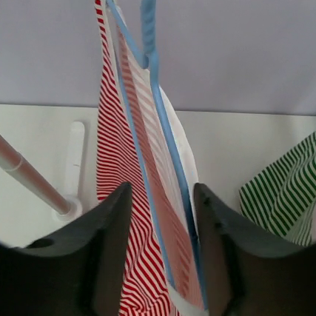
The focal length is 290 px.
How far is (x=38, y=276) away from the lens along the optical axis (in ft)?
0.156

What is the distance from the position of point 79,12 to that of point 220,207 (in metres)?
0.394

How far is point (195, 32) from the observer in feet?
1.399

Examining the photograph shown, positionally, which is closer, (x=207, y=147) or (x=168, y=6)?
(x=168, y=6)

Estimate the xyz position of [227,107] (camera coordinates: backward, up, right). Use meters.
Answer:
(-0.607, 0.107, 0.148)

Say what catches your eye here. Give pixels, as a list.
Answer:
- blue hanger (151,26)

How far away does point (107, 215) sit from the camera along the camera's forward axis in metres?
0.100

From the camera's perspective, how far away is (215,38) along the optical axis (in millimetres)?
435

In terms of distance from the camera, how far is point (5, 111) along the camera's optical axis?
630 mm

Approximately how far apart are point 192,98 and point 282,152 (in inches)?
8.44

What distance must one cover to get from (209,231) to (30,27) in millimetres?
454

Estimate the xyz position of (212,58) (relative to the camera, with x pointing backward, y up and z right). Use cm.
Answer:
(-47.6, 16.6, 9.2)

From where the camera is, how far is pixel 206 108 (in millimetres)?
614

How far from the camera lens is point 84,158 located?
581 mm

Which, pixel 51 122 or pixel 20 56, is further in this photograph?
pixel 51 122

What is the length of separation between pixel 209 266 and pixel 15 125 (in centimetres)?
61.6

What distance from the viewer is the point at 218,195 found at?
0.550 metres

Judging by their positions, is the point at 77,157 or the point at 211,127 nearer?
the point at 77,157
